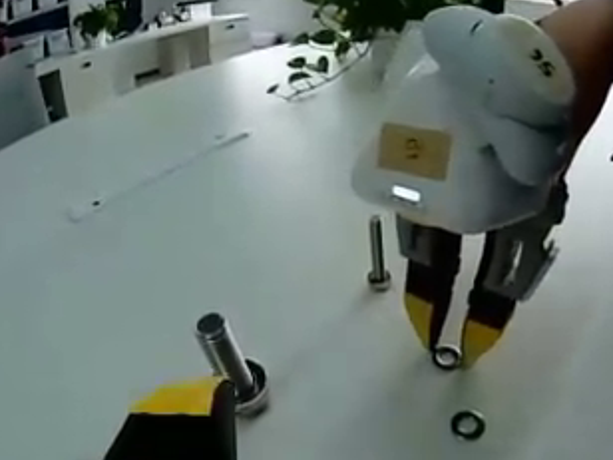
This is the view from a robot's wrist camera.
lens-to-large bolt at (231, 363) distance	22 centimeters
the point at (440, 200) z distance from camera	13 centimeters
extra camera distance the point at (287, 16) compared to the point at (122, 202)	277 centimeters
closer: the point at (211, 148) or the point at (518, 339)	the point at (518, 339)
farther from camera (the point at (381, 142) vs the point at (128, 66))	the point at (128, 66)
